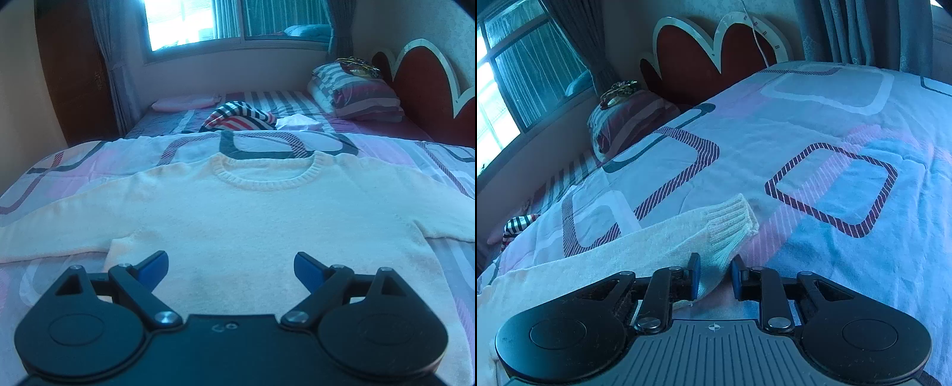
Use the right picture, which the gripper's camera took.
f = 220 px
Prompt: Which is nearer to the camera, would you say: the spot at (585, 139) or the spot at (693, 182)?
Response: Of the spot at (585, 139) and the spot at (693, 182), the one in front from the camera's view is the spot at (693, 182).

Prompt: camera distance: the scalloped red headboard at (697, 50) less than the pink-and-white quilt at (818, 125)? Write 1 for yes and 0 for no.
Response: 0

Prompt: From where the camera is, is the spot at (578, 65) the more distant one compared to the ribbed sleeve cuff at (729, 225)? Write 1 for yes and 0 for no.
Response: 1

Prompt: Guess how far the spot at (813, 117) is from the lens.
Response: The z-distance from the camera to the spot at (813, 117) is 267 mm.

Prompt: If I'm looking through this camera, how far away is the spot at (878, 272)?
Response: The spot at (878, 272) appears at a camera distance of 111 mm.

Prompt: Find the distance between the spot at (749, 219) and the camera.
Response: The distance from the camera to the spot at (749, 219) comes out to 171 mm.

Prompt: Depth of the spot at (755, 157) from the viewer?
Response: The spot at (755, 157) is at a depth of 240 mm.

